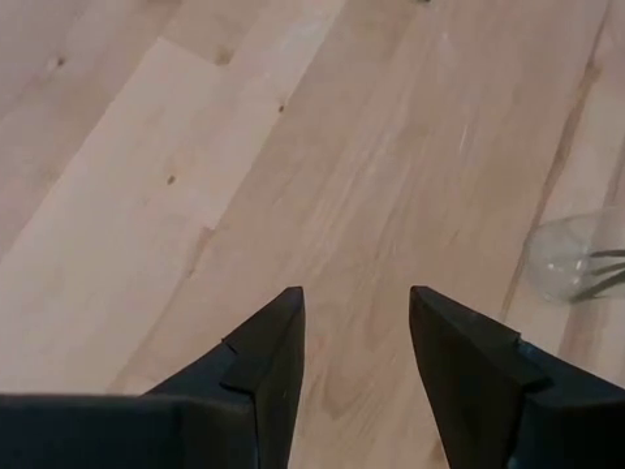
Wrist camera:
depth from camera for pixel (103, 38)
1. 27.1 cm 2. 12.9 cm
1. 27.1 cm
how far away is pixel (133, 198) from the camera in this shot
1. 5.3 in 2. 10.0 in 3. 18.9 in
2. 10.0 in
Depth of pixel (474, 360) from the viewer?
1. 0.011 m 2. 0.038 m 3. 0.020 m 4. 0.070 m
4. 0.070 m
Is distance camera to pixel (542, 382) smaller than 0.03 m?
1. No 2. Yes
1. No
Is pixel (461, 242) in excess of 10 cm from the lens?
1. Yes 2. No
1. Yes
